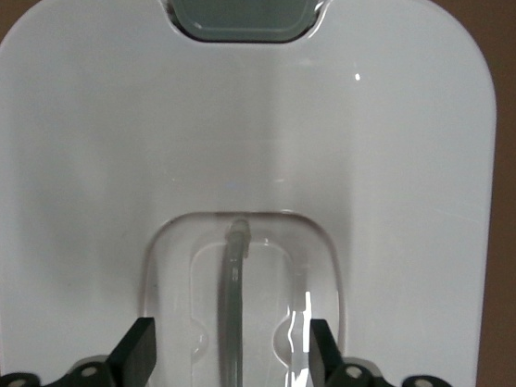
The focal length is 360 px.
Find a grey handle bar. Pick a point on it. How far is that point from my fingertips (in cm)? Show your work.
Where the fingertips would meet: at (231, 346), depth ≈ 16.4 cm
Grey handle bar: at (232, 290), depth ≈ 16.9 cm
Ahead = object depth - fingertip depth = 16.9 - 16.4 = 0.5 cm
Right of the fingertips ≈ 0.0 cm
Down from the fingertips ≈ -2.5 cm
Straight-line distance = √(ahead² + right² + down²) = √(0.5² + 0.0² + (-2.5)²) = 2.5 cm
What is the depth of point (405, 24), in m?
0.15
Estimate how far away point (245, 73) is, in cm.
15.1
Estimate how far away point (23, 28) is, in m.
0.15
